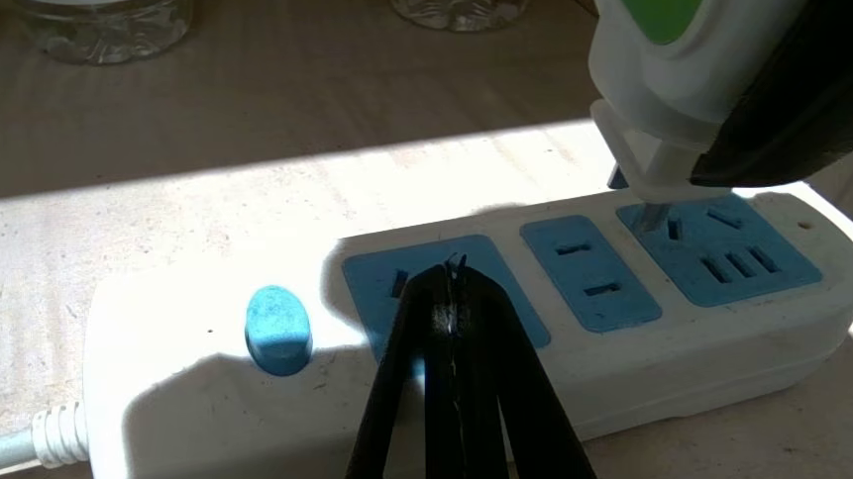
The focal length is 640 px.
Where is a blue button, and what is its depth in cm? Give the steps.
Pixel: (275, 314)
Edges: (244, 331), (310, 331)
Size in pixels = 310 − 244 = 66 px
Actual size ≈ 1.1 cm
Distance from the camera = focal length × actual size ÷ size in pixels = 640 × 1.1 ÷ 66 = 10.7 cm
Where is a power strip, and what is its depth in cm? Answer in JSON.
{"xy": [327, 407], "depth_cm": 10.6}
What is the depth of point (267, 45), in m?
0.237
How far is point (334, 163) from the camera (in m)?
0.195
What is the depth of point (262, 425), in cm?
10.3
